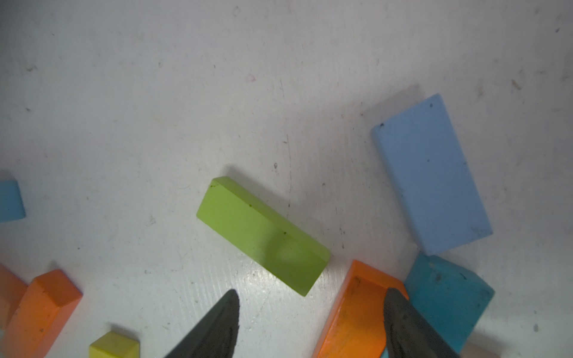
1. The orange block at (353, 336): how do the jaws need to move on all three axes to get there?
right by 2.4 cm, down by 2.2 cm, back by 0.3 cm
2. For a straight-on approach to the green block at (235, 214), what lateral and vertical repositioning does the gripper need first?
left by 3.7 cm, up by 2.6 cm
3. Does the yellow block at (114, 346) appear on the right-hand side relative to the gripper?
no
